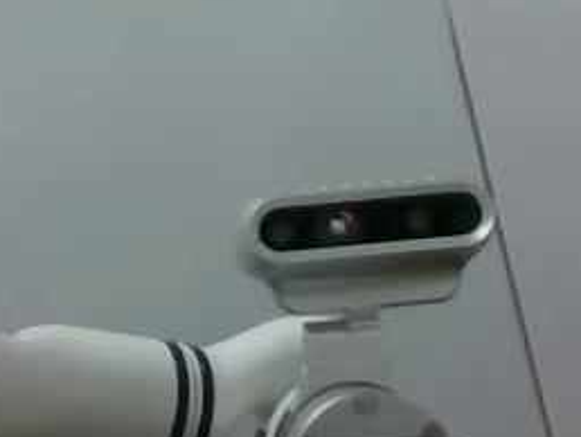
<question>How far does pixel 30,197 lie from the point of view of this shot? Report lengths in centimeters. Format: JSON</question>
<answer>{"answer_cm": 77.3}</answer>
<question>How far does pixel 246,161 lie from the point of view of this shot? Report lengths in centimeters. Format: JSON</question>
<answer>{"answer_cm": 78.4}</answer>
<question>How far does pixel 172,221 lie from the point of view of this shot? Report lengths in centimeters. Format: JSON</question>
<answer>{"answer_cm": 77.9}</answer>
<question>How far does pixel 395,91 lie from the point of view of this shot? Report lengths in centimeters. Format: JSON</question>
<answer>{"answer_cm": 79.4}</answer>
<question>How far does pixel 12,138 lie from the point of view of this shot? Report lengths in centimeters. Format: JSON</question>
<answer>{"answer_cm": 77.4}</answer>
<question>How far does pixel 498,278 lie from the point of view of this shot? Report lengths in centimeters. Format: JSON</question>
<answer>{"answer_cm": 79.6}</answer>
